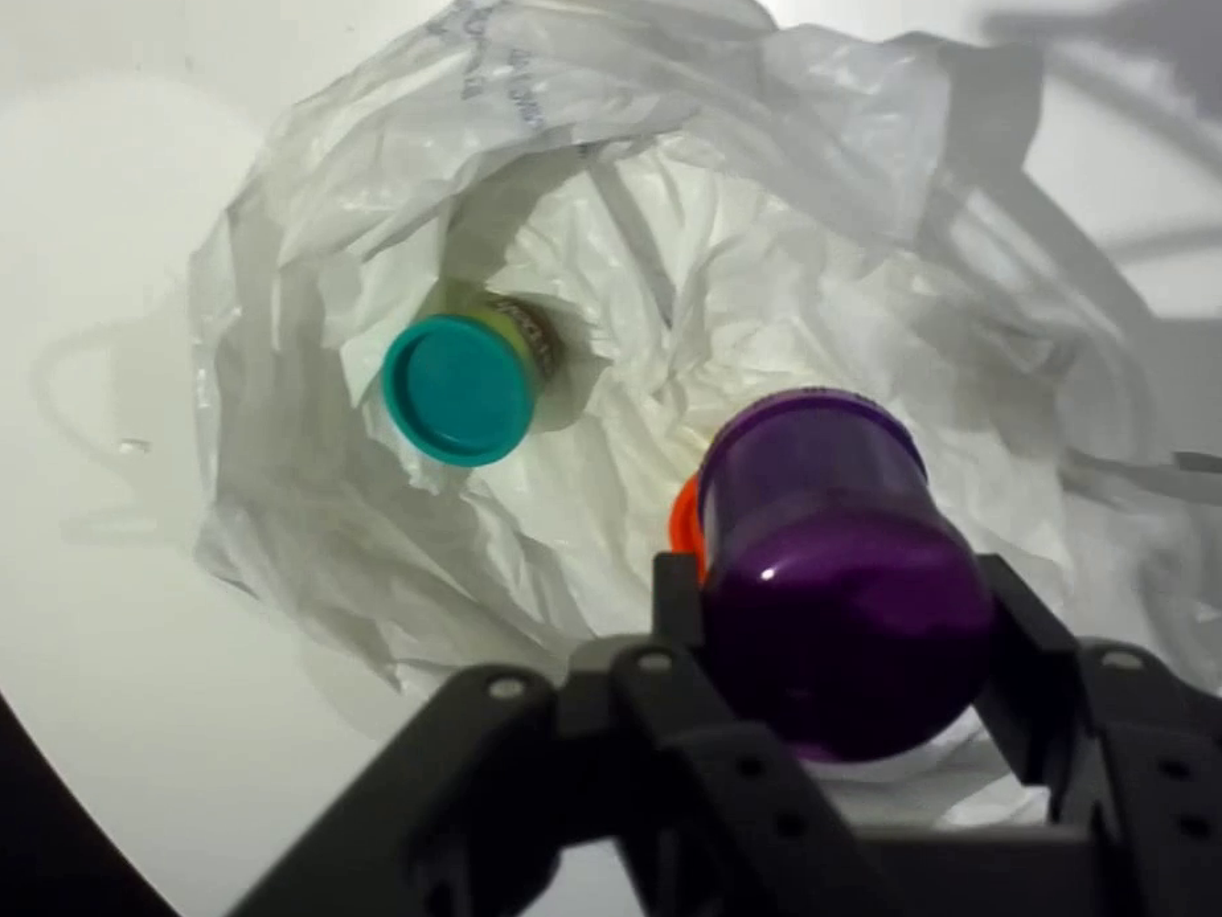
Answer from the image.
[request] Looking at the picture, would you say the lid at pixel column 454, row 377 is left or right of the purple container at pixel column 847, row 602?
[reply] left
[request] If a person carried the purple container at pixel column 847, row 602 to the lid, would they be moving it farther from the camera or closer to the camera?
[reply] farther
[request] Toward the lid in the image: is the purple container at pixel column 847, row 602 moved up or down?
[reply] up
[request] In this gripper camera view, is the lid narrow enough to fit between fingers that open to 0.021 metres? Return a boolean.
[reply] false
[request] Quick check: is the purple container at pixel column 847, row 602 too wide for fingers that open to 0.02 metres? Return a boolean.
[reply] true
